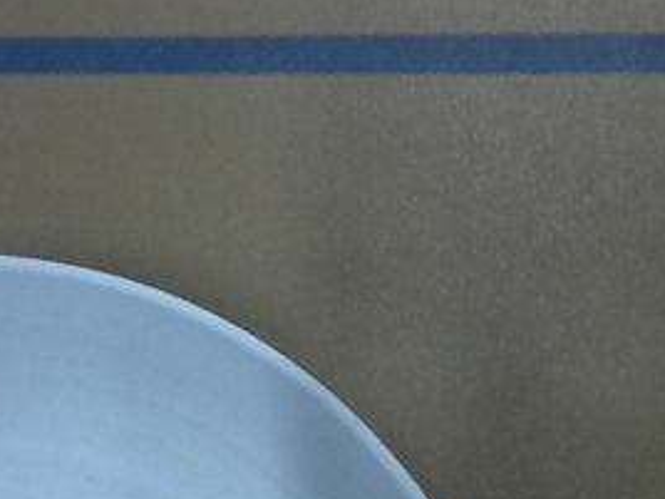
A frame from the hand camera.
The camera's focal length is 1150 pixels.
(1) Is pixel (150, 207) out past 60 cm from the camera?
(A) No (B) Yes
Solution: (A)
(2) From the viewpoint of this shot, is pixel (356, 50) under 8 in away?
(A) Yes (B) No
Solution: (B)
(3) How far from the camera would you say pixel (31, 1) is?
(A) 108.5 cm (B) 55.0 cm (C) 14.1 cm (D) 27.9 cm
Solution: (D)
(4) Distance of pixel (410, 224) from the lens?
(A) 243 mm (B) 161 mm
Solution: (A)
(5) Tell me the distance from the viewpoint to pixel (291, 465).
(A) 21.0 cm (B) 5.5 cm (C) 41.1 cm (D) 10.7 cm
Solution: (A)
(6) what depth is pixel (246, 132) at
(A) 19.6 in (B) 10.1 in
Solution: (B)
